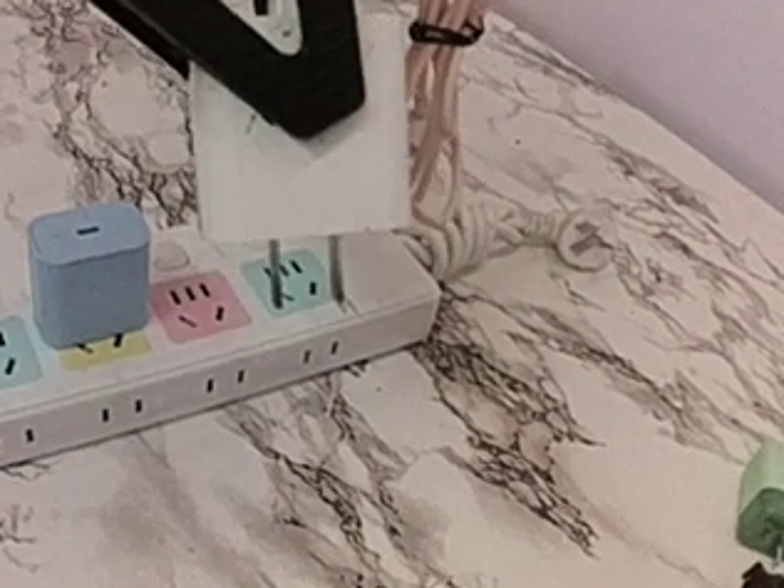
- How wide is the small blue-grey block @ (88, 251), so I know how far to open the claw?
1) 0.024 m
2) 0.042 m
- 2
